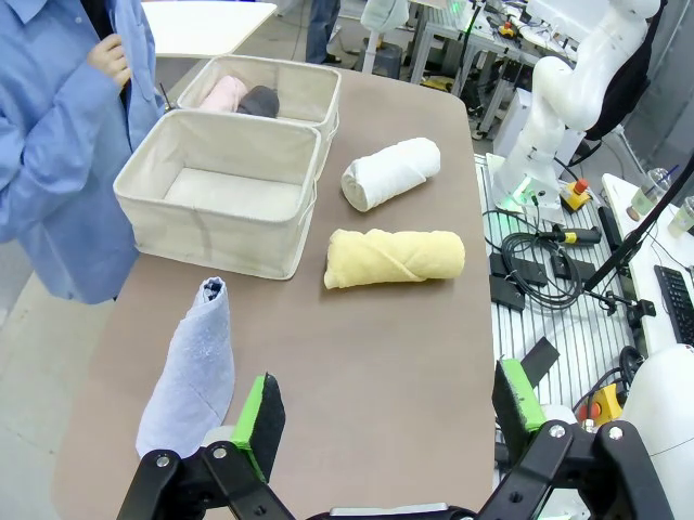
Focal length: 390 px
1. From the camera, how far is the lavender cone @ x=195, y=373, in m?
0.407
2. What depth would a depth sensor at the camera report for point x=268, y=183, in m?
0.713
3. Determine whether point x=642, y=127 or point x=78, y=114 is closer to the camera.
point x=78, y=114
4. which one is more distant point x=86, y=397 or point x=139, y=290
point x=139, y=290
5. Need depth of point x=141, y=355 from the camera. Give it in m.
0.495
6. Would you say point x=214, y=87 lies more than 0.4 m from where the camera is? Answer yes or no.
yes
